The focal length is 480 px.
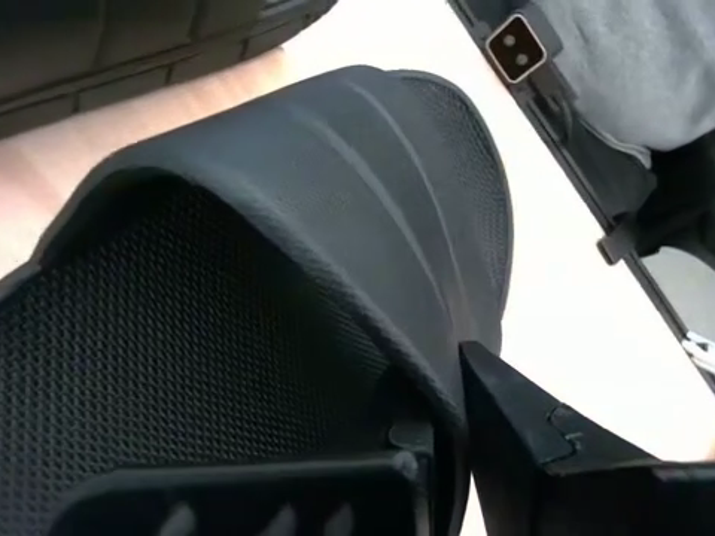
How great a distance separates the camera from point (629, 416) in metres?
0.390

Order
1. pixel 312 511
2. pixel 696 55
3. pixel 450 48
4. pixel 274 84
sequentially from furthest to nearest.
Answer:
pixel 696 55
pixel 450 48
pixel 274 84
pixel 312 511

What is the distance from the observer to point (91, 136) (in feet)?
0.927

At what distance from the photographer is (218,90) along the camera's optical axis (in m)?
0.314

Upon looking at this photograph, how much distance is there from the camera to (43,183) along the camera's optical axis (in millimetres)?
271

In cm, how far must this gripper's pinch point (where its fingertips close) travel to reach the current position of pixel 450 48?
35.2

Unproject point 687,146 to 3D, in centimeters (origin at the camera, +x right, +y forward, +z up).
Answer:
(53.9, 73.8, 19.9)

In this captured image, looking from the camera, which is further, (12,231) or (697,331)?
(697,331)

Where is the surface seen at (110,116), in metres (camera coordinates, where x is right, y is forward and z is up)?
(-0.139, 0.288, 0.086)

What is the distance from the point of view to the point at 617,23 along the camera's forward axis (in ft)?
1.936

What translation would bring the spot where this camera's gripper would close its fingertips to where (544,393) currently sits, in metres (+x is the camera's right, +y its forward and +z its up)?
(0.009, -0.034, 0.000)

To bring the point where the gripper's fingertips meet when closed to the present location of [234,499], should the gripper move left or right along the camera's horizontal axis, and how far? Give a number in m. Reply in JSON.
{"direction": "left", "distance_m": 0.029}

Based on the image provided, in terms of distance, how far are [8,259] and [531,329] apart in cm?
33.6

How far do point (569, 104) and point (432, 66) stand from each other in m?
0.127

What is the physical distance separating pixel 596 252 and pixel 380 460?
1.421 feet

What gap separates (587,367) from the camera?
0.383 meters

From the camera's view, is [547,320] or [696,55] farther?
[696,55]

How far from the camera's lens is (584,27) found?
607 mm

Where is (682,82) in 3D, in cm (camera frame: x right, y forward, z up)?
(44.6, 62.0, 25.5)

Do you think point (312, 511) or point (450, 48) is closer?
point (312, 511)

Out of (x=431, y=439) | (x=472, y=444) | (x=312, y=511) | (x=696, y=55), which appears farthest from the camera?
(x=696, y=55)

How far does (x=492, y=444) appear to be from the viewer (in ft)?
0.248

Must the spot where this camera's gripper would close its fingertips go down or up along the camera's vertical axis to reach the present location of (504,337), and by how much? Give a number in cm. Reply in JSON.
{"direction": "down", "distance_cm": 3.3}

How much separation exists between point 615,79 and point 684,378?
42.1 cm

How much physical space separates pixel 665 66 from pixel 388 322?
0.725m

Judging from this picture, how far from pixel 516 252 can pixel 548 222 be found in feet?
0.153

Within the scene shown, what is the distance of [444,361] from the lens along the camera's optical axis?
0.086 metres
